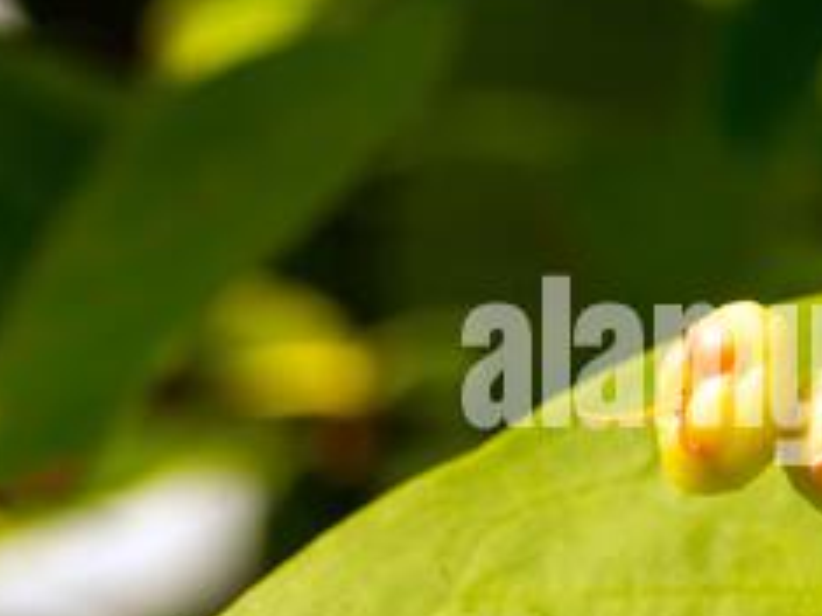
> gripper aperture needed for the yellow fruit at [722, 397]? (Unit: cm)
About 0.8 cm.
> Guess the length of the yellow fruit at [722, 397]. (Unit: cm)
About 1.3 cm.
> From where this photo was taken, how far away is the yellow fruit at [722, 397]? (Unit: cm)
About 27.5 cm.
